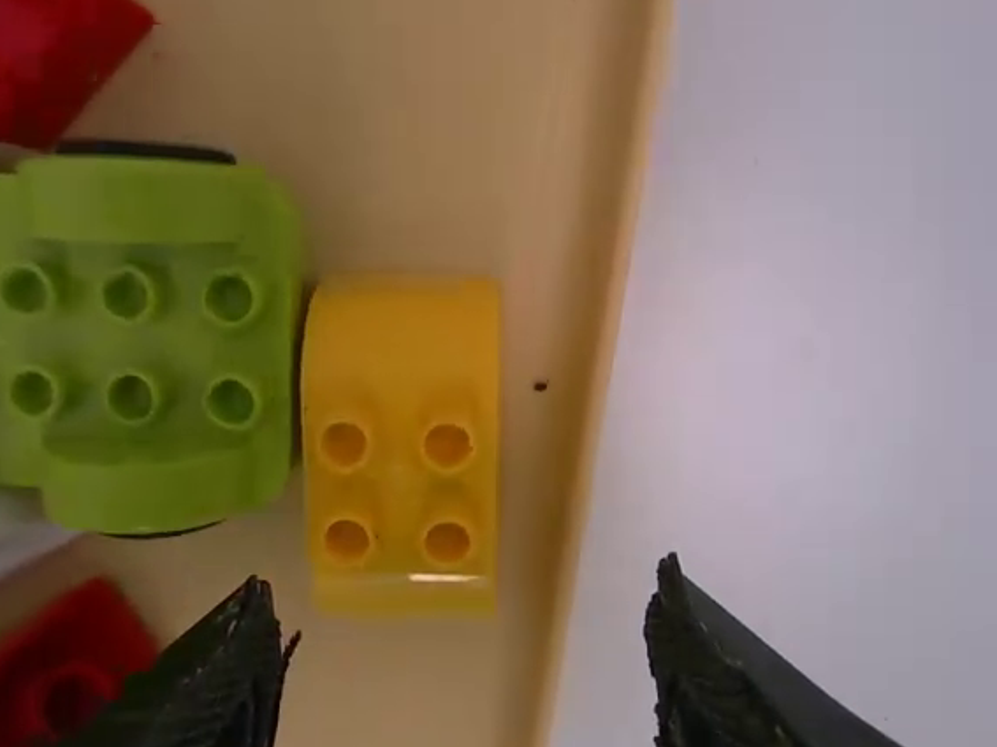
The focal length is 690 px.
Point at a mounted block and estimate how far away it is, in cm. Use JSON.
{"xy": [85, 313], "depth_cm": 10.4}
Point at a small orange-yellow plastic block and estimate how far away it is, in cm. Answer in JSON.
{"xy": [401, 362], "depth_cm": 10.9}
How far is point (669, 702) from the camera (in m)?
0.086
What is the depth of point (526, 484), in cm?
13.2
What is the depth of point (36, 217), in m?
0.099
